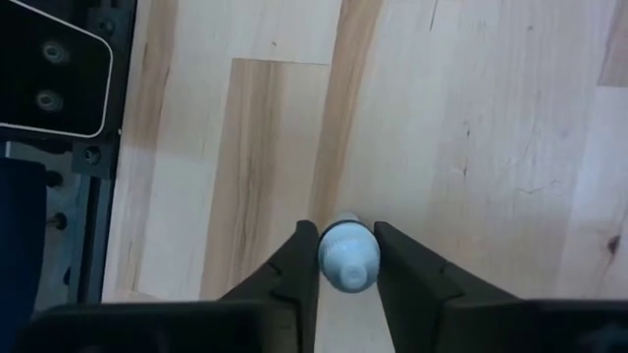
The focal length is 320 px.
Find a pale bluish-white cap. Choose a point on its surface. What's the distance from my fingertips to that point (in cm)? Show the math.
Where the fingertips would meet: pixel (346, 234), depth ≈ 10.9 cm
Pale bluish-white cap: pixel (349, 248), depth ≈ 8.5 cm
Ahead = object depth - fingertip depth = 8.5 - 10.9 = -2.4 cm
Right of the fingertips ≈ -0.1 cm
Down from the fingertips ≈ 0.0 cm
Distance = √(ahead² + right² + down²) = √((-2.4)² + (-0.1)² + 0.0²) = 2.4 cm
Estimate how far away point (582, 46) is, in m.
0.10
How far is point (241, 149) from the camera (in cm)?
13.3
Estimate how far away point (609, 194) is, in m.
0.10
